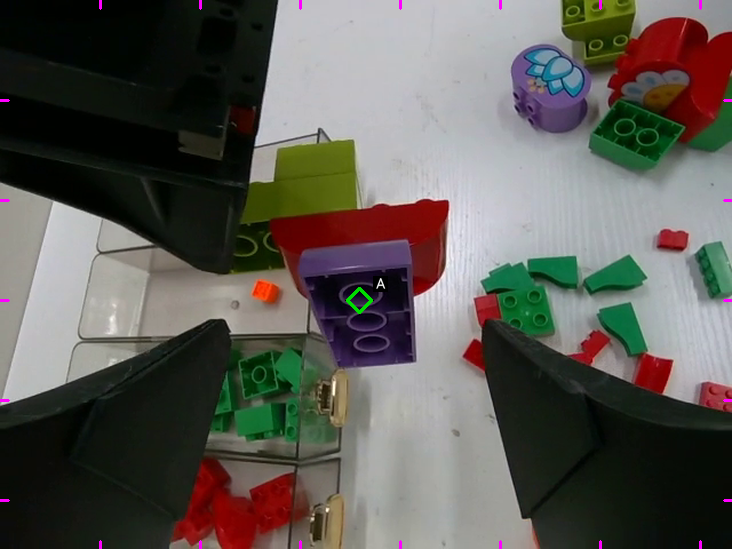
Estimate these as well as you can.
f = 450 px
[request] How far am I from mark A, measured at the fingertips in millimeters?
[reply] Around 11 mm.
